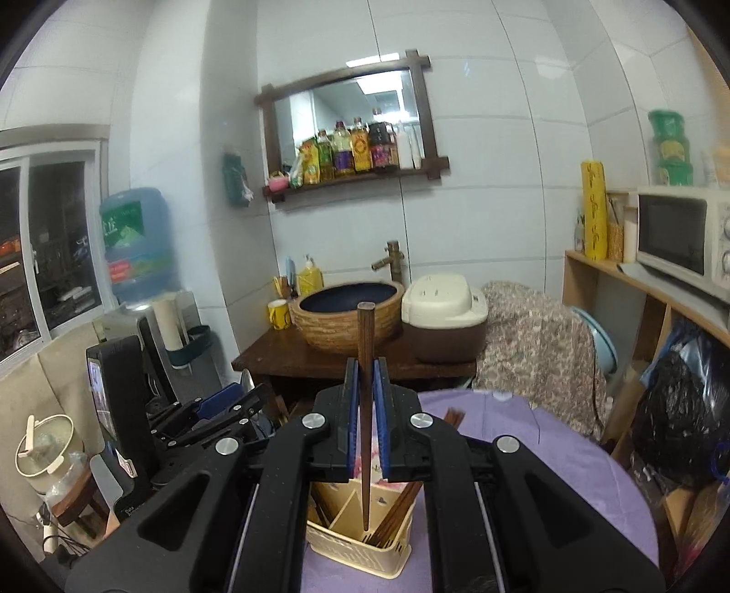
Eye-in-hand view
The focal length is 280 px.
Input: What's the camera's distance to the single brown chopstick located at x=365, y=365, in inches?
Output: Around 4.7 in
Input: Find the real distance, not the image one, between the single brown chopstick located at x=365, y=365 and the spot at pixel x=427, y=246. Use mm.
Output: Around 1022 mm
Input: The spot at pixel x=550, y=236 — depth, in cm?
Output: Around 95.6 cm
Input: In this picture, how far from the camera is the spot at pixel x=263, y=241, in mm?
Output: Around 1131 mm
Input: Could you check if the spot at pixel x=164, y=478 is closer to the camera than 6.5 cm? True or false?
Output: False
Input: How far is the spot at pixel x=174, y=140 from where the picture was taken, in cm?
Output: Around 72.3 cm
